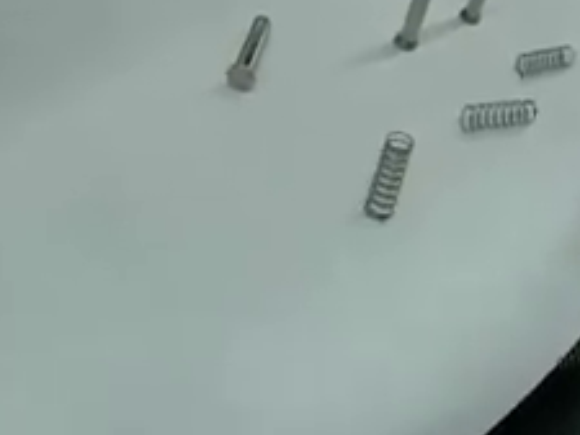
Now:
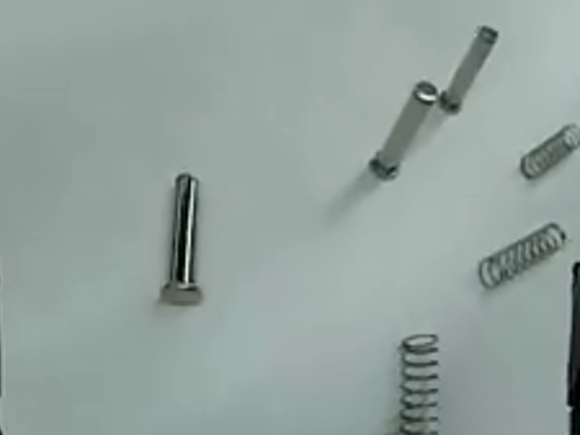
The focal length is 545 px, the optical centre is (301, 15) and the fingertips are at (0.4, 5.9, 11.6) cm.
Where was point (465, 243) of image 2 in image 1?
[455, 98]
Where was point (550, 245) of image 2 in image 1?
[525, 117]
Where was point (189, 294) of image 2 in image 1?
[247, 78]
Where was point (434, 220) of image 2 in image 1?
[435, 81]
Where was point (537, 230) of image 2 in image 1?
[516, 101]
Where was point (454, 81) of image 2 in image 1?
out of view
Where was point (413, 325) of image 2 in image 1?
[400, 137]
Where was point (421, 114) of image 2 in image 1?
out of view
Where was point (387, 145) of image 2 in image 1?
[407, 23]
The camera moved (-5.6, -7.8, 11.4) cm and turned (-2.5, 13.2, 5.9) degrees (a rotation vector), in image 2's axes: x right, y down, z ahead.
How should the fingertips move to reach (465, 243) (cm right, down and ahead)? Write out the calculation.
Match in image 1: (455, 98)
Lens distortion: too large to triangulate
Estimated depth ~ 24.2 cm
Right of the camera ~ 8.0 cm
Down from the camera ~ 11.2 cm
Offset = (right, down, depth) - fingertips = (8.0, 11.2, 24.2) - (0.4, 5.9, 11.6) = (7.6, 5.3, 12.6) cm
Between the fingers? no
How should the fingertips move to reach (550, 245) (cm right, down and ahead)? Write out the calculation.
Match in image 1: (525, 117)
Lens distortion: too large to triangulate
Estimated depth ~ 23.7 cm
Right of the camera ~ 12.6 cm
Down from the camera ~ 11.6 cm
Offset = (right, down, depth) - fingertips = (12.6, 11.6, 23.7) - (0.4, 5.9, 11.6) = (12.2, 5.7, 12.1) cm
Between the fingers? no
